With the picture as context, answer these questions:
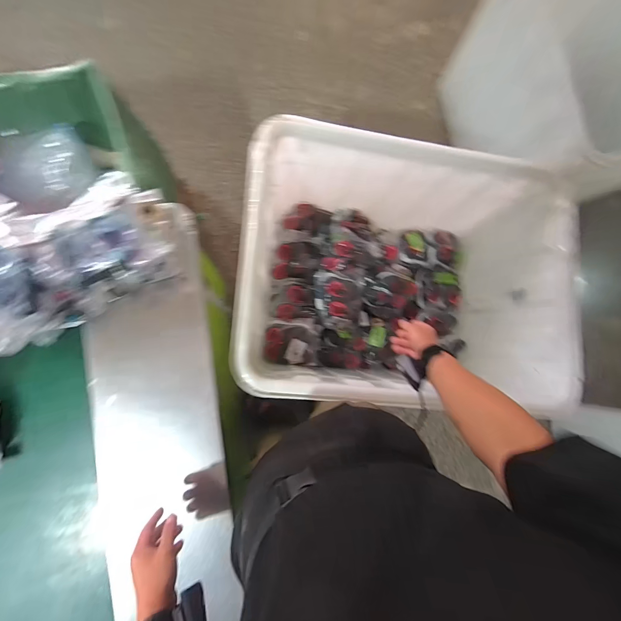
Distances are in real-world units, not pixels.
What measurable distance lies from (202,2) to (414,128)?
1.38 meters

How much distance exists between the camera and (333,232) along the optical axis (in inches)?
46.36

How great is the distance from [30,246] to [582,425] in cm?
143.3

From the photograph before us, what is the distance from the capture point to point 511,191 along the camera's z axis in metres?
0.94

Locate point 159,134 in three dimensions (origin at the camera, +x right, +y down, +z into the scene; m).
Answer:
(-0.724, -0.845, 1.446)

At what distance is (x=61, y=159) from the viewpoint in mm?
890

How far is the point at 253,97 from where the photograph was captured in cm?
146.7

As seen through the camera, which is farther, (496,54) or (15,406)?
(496,54)

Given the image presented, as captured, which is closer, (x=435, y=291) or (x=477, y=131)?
(x=435, y=291)

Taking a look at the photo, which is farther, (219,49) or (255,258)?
(219,49)

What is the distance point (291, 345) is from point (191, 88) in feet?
4.61

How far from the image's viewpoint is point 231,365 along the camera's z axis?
0.73 m

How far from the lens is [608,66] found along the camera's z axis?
1186mm

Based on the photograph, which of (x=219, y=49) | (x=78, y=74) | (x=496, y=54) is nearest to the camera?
(x=78, y=74)

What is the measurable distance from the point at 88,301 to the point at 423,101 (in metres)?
1.83

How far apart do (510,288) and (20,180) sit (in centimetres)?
162.0

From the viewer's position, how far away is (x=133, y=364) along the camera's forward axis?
659mm

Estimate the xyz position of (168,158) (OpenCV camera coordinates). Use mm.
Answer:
(-643, -691, 1367)

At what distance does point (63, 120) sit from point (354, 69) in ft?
4.85

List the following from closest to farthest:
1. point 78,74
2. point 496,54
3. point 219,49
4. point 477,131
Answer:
point 78,74 → point 496,54 → point 477,131 → point 219,49

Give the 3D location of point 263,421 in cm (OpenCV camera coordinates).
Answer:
(-20.1, 47.0, 127.8)

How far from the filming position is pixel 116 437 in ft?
2.08

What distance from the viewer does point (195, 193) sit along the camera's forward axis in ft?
4.63
